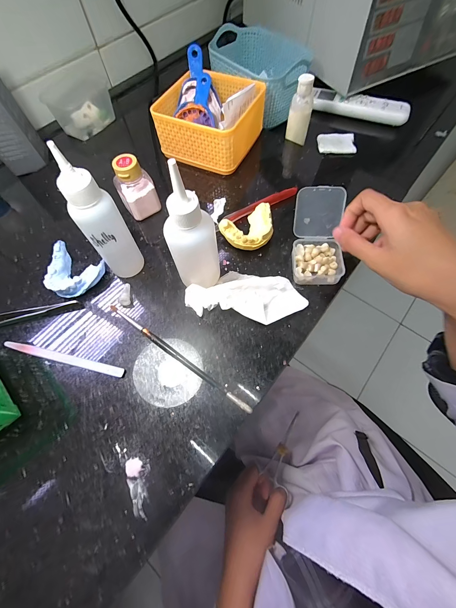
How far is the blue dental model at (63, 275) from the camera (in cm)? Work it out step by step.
Edge pixels: (52, 248), (105, 273)
True size parallel to the image plane ≈ 7.0 cm
Size in the image = √((105 − 52)² + (273 − 248)²) = 59 px
Focal length ≈ 250 px
Distance = focal length × true size ÷ size in the image = 250 × 7.0 ÷ 59 = 29.7 cm
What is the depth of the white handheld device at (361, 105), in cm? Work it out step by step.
Edge pixels: (313, 98), (409, 116)
True size parallel to the image plane ≈ 17.6 cm
Size in the image = √((409 − 313)² + (116 − 98)²) = 98 px
Distance = focal length × true size ÷ size in the image = 250 × 17.6 ÷ 98 = 44.9 cm
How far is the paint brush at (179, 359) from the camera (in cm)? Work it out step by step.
Edge pixels: (111, 306), (252, 412)
True size parallel to the image plane ≈ 18.3 cm
Size in the image = √((252 − 111)² + (412 − 306)²) = 176 px
Distance = focal length × true size ÷ size in the image = 250 × 18.3 ÷ 176 = 26.0 cm
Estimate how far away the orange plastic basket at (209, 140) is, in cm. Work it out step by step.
Edge pixels: (149, 111), (264, 111)
True size parallel to the image plane ≈ 17.6 cm
Size in the image = 264 − 149 = 115 px
Distance = focal length × true size ÷ size in the image = 250 × 17.6 ÷ 115 = 38.3 cm
